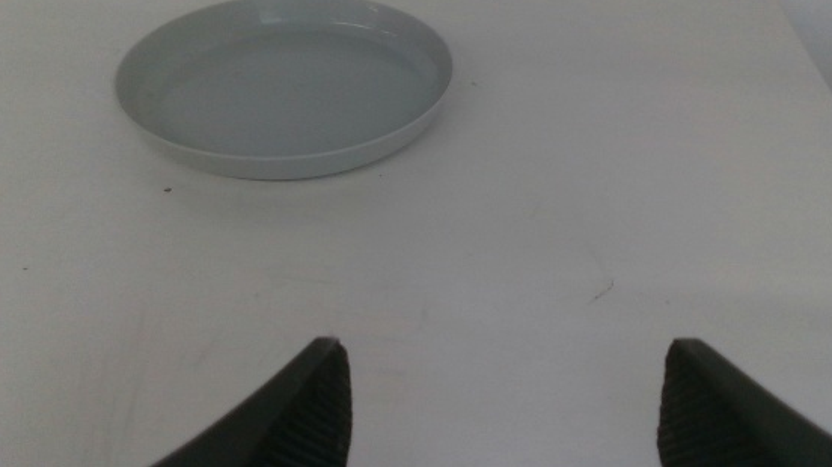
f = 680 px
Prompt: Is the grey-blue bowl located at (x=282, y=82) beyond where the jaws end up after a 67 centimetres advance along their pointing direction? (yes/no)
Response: no

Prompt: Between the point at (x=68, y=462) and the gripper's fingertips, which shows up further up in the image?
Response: the gripper's fingertips

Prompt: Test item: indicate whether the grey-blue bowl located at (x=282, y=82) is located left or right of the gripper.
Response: left

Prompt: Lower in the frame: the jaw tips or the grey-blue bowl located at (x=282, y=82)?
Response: the jaw tips

